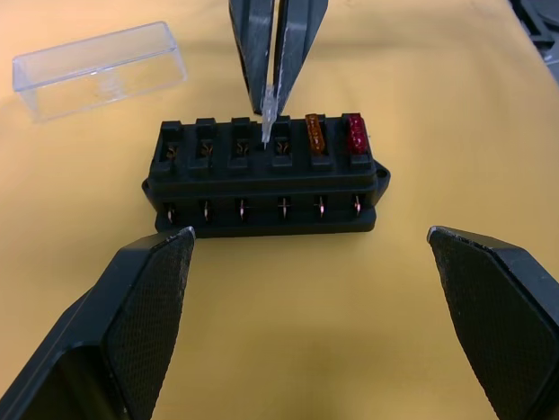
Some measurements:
- depth from camera for the orange fuse at column 314, row 133
[A] 69 millimeters
[B] 142 millimeters
- [B]
- Estimate the camera's range to the black fuse box at column 264, row 179.
[A] 137 millimeters
[B] 87 millimeters
- [A]
- If you stretched a string from pixel column 179, row 128 straight to the black fuse box at column 264, row 179, how long would it be?
[A] 44 millimeters
[B] 65 millimeters
- [A]
- What's the 3D distance the red fuse at column 356, row 133 to the orange fuse at column 314, row 133?
- 17 millimeters
- Estimate the true distance between pixel column 149, row 321 and pixel column 224, row 189.
[A] 78 millimeters
[B] 125 millimeters
[C] 317 millimeters
[D] 199 millimeters
- [A]
- closest to cam between the red fuse at column 356, row 133 and pixel column 149, row 321?
[A] the red fuse at column 356, row 133
[B] pixel column 149, row 321
- [B]
- How far is pixel column 276, row 211 located from pixel column 252, row 236?
- 15 millimeters
- What's the camera's distance to pixel column 179, row 128?
[A] 149 millimeters
[B] 80 millimeters
- [A]
